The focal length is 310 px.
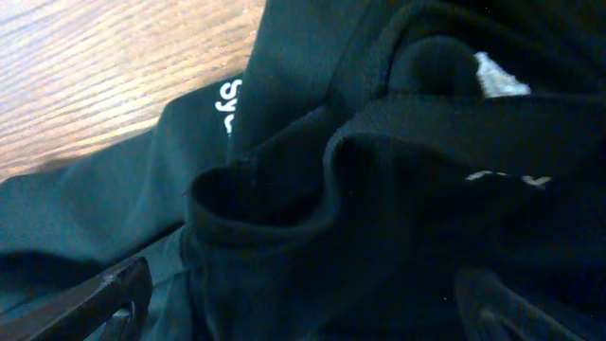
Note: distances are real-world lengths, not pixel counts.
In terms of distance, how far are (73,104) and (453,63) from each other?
225 mm

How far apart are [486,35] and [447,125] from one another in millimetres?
36

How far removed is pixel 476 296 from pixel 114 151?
18.0 cm

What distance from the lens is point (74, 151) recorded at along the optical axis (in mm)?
197

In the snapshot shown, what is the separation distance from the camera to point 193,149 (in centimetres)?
13.1

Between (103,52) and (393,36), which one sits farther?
(103,52)

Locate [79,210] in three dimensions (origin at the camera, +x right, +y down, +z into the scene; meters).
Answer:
(-0.121, 0.023, 0.167)

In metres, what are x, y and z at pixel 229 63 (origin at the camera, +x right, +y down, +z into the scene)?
(-0.037, -0.056, 0.162)

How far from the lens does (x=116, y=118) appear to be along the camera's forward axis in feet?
0.611

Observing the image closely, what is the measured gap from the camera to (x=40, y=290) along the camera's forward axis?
177mm

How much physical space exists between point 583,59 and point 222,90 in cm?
12.6

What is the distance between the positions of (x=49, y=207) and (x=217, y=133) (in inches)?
4.77

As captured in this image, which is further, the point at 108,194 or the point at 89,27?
the point at 89,27

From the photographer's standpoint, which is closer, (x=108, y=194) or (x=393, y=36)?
(x=393, y=36)

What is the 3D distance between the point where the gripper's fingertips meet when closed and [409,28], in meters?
0.086

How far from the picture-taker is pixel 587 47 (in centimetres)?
9.7

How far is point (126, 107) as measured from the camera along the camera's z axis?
18.5 cm

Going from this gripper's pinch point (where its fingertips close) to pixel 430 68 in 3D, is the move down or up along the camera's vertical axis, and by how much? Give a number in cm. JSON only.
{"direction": "up", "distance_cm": 6.5}

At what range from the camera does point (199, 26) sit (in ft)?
0.563

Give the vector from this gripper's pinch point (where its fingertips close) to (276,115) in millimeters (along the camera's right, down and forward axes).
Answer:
(-9, -54, 17)

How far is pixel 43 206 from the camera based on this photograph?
0.174 m

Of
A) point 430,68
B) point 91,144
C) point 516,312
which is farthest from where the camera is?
point 91,144

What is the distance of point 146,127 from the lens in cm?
17.8

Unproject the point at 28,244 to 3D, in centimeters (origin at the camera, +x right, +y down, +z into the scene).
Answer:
(-15.8, 4.4, 17.7)

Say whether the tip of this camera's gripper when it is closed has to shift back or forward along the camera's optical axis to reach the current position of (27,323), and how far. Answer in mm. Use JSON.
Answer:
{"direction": "back", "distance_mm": 36}

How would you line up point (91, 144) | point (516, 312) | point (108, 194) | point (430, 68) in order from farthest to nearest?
1. point (91, 144)
2. point (108, 194)
3. point (430, 68)
4. point (516, 312)

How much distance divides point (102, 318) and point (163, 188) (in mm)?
72
